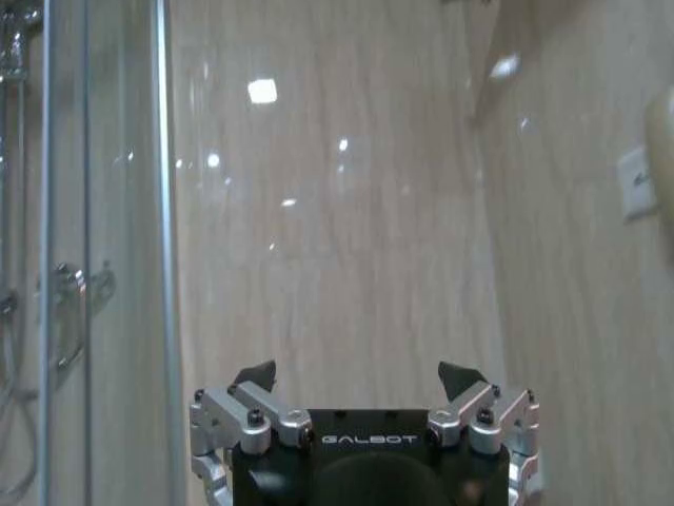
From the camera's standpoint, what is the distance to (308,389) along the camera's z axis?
1.169 meters

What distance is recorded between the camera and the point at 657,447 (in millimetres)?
662

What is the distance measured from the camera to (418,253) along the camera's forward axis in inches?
48.80

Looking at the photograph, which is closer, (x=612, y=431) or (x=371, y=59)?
(x=612, y=431)

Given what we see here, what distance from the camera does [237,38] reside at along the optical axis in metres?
1.287

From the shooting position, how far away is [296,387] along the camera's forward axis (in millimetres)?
1168

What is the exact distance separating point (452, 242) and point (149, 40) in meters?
1.228

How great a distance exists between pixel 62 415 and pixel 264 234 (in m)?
0.671

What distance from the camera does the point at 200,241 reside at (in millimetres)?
1199

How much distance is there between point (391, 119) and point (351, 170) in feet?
0.705

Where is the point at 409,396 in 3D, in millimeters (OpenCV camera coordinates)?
(252, 367, 1187)

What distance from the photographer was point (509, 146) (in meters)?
1.105

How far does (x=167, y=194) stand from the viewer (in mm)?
1160

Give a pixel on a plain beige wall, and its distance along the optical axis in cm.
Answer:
(348,211), 124.2 cm

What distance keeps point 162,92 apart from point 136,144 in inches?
7.64

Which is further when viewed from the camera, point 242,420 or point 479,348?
point 479,348

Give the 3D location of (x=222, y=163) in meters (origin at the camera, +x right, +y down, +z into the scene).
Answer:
(-0.409, -0.248, 1.231)
